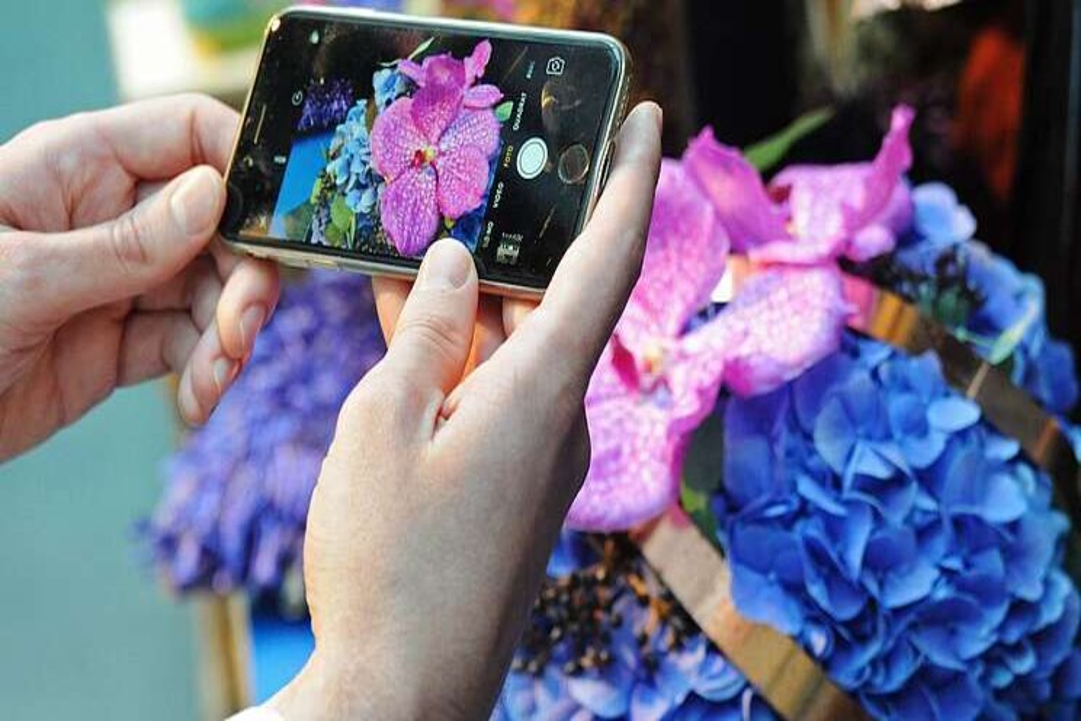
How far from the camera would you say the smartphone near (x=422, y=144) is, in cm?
64.7 centimetres.
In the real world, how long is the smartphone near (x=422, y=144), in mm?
132 millimetres.
